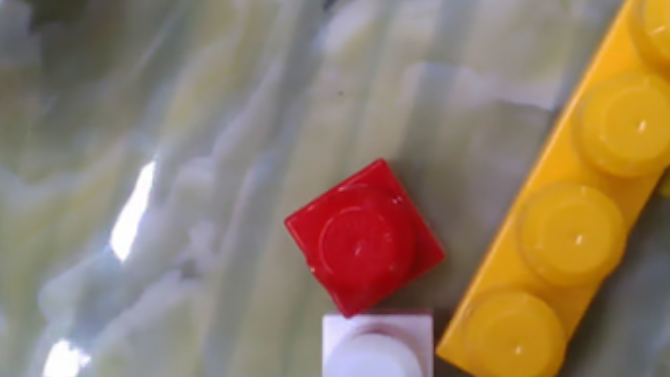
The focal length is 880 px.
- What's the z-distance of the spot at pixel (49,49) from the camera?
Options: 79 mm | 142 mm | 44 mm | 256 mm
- 256 mm
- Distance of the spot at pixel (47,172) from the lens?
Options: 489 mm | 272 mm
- 272 mm
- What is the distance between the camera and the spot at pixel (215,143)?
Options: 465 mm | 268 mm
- 268 mm
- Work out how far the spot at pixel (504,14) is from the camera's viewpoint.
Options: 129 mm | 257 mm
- 257 mm
